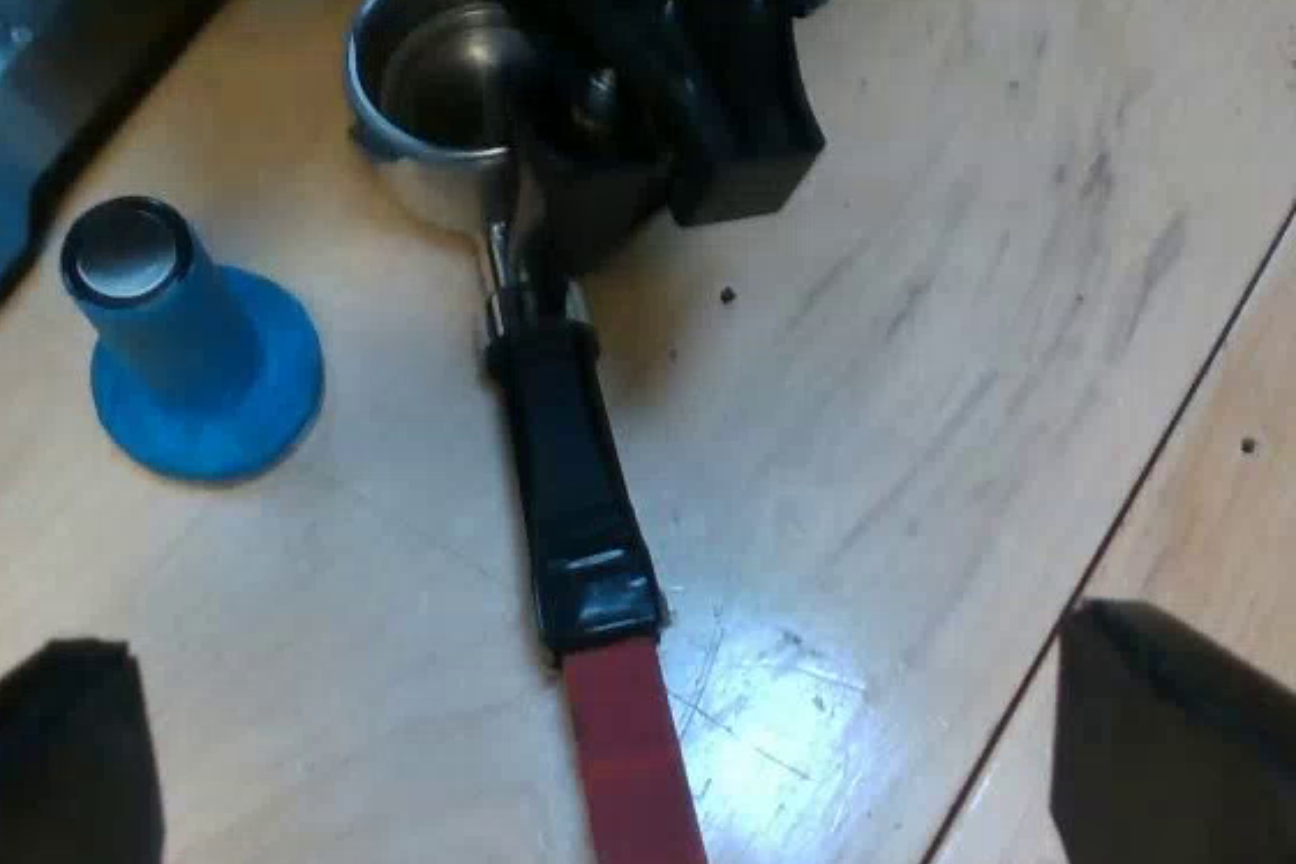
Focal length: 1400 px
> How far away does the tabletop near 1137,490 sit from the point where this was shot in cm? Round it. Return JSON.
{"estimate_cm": 31}
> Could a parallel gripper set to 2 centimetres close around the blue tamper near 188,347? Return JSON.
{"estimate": false}
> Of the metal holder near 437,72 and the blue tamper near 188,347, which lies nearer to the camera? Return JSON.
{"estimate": "blue tamper"}
